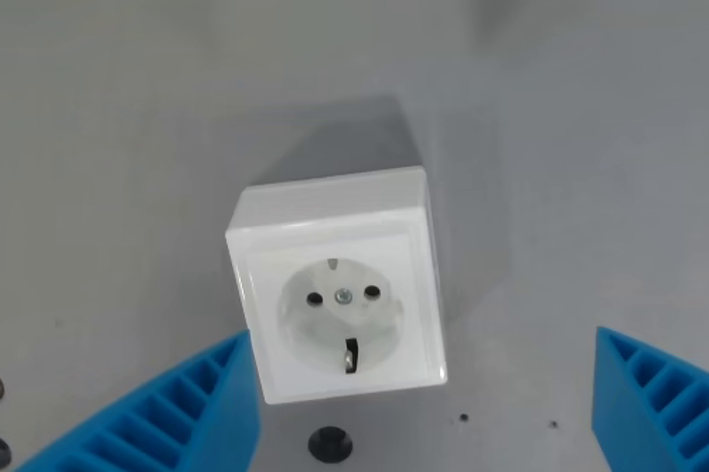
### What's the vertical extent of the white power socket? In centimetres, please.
5.0 centimetres

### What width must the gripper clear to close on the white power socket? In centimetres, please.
6.1 centimetres

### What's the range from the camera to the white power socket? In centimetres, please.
27.4 centimetres

